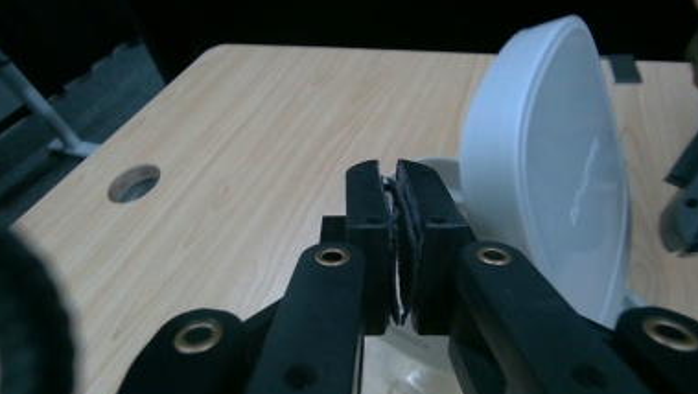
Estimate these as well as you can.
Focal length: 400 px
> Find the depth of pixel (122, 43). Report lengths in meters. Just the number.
2.026
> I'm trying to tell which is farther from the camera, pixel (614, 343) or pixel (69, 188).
pixel (69, 188)
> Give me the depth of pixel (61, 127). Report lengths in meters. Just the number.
1.455
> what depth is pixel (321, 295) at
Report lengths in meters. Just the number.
0.066
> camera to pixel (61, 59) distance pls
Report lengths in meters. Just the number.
1.804
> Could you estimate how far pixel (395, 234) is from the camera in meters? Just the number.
0.095
